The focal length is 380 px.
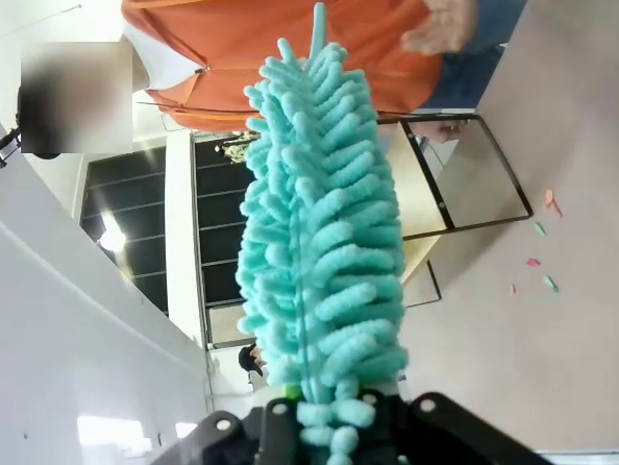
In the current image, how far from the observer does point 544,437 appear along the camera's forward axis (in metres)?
0.483

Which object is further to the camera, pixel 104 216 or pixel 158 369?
pixel 104 216

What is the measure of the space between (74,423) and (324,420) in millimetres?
2542

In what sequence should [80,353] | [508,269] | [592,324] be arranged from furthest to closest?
[80,353] → [508,269] → [592,324]

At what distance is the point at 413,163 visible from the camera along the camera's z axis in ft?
1.767

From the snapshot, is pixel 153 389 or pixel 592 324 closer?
pixel 592 324

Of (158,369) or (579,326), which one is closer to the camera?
(579,326)

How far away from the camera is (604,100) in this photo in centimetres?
31.9

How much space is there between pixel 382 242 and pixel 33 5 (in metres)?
5.012

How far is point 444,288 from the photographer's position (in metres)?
0.833

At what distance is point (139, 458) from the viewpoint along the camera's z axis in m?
2.486

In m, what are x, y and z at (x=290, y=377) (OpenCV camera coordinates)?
(-0.006, 0.045, 0.110)

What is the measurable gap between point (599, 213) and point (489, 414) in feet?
1.684

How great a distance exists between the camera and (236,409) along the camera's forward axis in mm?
5335

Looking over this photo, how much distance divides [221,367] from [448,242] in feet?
18.146

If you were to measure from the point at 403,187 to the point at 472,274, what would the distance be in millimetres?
262

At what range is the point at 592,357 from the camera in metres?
0.388

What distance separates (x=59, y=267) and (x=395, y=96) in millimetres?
2452

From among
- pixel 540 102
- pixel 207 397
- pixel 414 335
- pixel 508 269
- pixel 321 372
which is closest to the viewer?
pixel 321 372

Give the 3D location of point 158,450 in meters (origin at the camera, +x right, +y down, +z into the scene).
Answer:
(-1.442, 2.058, 2.920)

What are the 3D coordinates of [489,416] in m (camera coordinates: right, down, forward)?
(0.384, 0.390, 0.664)

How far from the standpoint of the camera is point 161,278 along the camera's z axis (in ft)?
19.174

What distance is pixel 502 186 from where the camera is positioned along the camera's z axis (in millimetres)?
562
